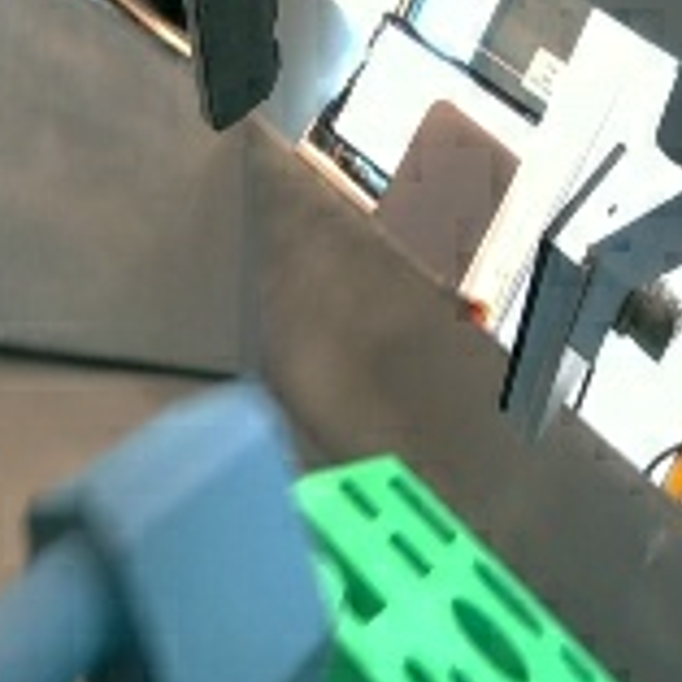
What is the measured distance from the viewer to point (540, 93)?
3898 mm

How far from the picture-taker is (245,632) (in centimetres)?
13.7

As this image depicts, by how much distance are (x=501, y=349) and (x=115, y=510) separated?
46.8cm

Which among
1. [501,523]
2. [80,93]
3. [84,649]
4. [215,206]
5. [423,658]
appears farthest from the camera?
[215,206]

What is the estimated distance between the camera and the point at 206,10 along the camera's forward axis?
0.15 metres

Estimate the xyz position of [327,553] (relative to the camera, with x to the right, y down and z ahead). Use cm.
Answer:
(-0.7, 8.2, 34.7)

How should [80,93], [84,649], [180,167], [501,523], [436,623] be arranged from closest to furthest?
[84,649]
[436,623]
[80,93]
[501,523]
[180,167]

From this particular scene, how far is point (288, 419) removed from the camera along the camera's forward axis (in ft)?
1.96

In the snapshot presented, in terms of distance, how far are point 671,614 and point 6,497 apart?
1.420 feet

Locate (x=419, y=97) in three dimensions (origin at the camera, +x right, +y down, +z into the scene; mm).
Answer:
(288, -671, 2507)

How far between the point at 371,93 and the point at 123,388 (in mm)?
2257

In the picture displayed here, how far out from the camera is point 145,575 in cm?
12.4

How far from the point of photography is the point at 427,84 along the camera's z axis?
2503mm

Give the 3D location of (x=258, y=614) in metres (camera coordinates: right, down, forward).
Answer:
(-0.017, 0.042, 0.139)

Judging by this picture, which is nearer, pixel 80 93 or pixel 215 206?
pixel 80 93

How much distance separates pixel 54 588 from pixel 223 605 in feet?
0.10

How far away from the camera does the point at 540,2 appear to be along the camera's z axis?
3954 mm

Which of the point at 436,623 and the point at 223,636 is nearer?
the point at 223,636

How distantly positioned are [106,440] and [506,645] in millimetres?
249

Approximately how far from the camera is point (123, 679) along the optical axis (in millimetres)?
130

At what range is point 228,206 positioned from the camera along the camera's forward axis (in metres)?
0.62

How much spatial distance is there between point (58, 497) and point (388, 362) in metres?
0.46

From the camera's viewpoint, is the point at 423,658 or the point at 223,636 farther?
the point at 423,658
